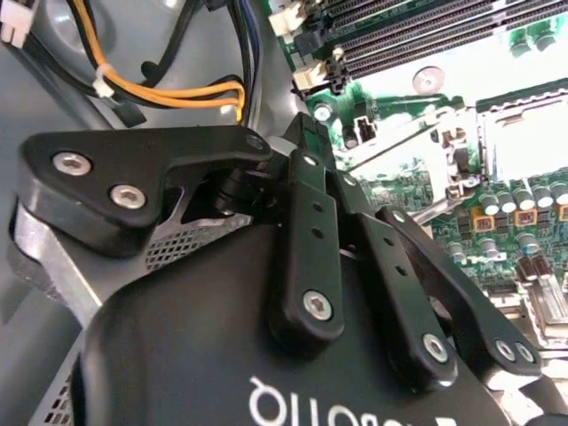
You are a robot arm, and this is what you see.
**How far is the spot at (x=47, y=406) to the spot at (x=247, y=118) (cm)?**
12.7 cm.

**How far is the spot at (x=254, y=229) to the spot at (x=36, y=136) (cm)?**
5.2 cm.

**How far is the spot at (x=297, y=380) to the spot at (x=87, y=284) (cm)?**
4.4 cm.

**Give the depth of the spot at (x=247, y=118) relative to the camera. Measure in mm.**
143 mm.

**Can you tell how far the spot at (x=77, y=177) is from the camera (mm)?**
71 mm.

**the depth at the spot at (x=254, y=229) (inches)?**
3.5 in.

